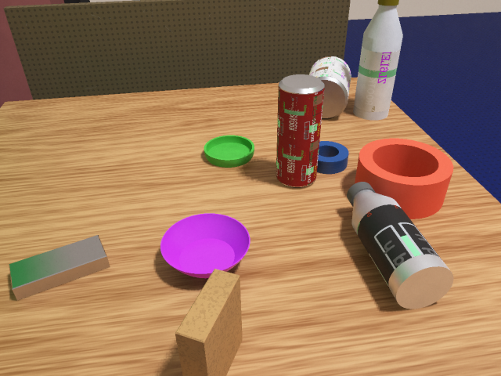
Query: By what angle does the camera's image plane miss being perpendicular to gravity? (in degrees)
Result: roughly 55 degrees
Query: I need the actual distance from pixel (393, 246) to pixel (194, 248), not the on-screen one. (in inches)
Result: roughly 7.9 inches
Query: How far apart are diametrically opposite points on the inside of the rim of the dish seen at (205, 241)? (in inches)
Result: roughly 3.5 inches
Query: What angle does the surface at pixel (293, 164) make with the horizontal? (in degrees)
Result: roughly 90 degrees
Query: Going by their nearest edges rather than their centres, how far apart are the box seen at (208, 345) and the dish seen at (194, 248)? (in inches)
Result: roughly 1.9 inches
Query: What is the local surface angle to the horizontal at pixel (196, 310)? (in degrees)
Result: roughly 0 degrees
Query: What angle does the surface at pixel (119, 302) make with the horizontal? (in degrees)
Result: roughly 0 degrees
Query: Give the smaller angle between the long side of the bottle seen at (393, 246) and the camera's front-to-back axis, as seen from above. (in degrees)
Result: roughly 10 degrees
